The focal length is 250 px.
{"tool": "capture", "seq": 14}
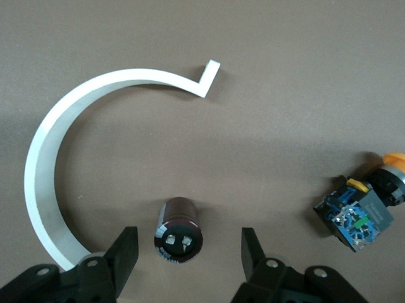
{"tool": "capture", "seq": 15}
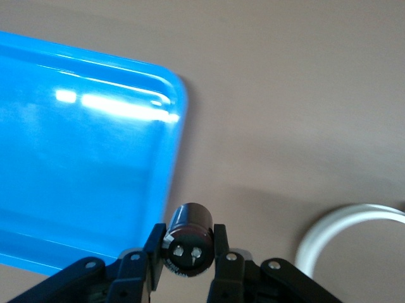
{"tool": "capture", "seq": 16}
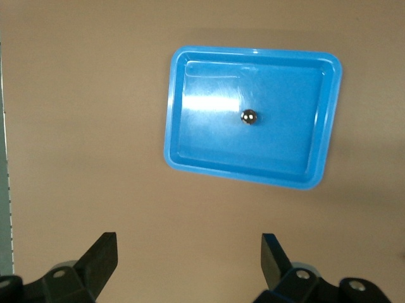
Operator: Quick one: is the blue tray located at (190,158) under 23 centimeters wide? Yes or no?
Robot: No.
